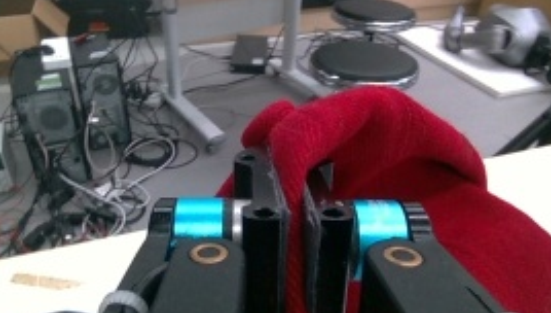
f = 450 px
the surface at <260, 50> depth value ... 93.6in.
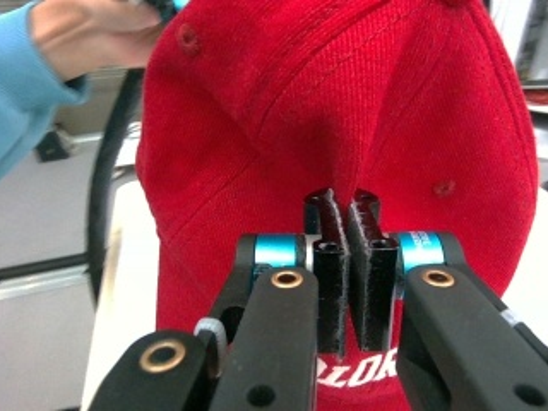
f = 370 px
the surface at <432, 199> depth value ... 5.3in.
